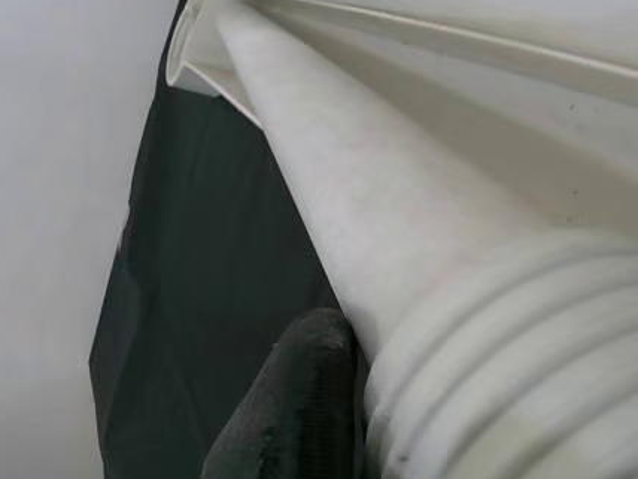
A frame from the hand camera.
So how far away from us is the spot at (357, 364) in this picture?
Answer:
I'd say 7.7cm.
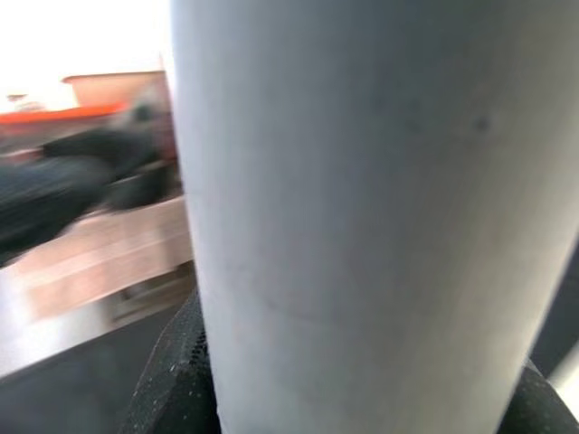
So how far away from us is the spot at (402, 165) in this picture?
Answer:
I'd say 4.5cm.
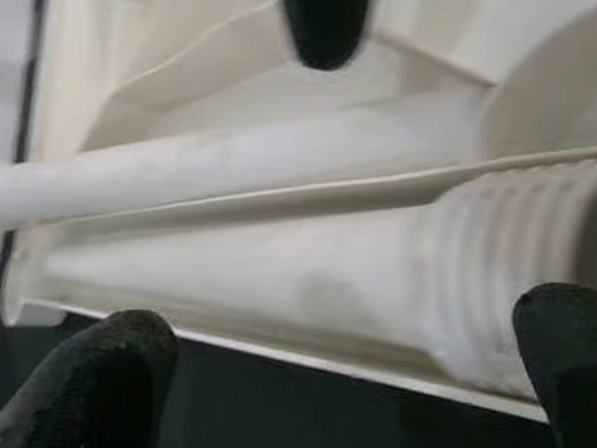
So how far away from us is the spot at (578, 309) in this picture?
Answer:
I'd say 8.6cm.
